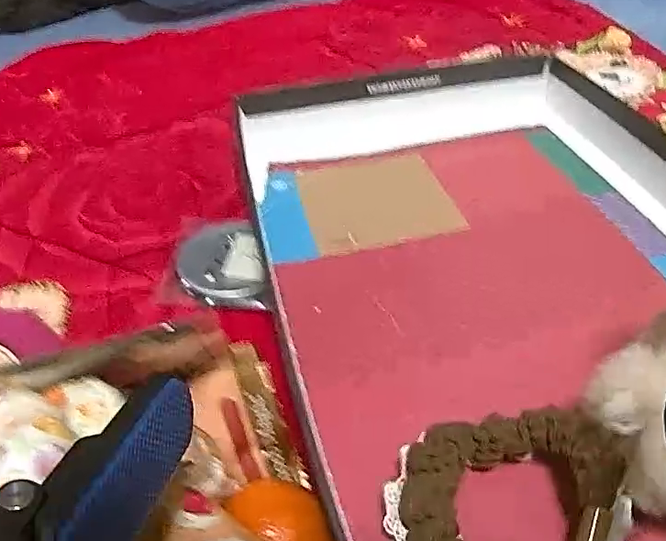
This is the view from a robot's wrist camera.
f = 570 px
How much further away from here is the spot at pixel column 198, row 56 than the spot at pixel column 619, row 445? About 34.0 cm.
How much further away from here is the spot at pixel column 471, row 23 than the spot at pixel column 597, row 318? About 29.9 cm.
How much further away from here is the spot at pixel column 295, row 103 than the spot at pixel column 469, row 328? About 10.9 cm.
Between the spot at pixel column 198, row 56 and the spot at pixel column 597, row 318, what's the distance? About 41.2 cm.
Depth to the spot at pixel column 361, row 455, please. About 17.4 cm.
